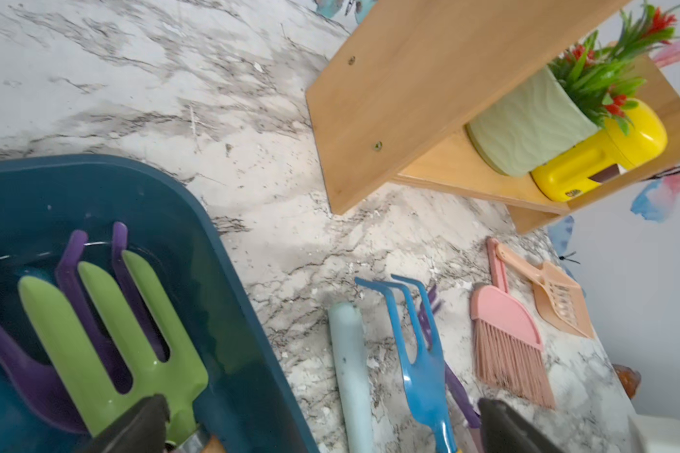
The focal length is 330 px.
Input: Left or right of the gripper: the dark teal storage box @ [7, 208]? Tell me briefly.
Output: Easy: left.
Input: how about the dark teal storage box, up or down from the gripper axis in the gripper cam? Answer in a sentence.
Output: It's up.
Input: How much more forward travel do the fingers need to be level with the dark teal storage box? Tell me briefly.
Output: 0.077 m in the pointing direction.
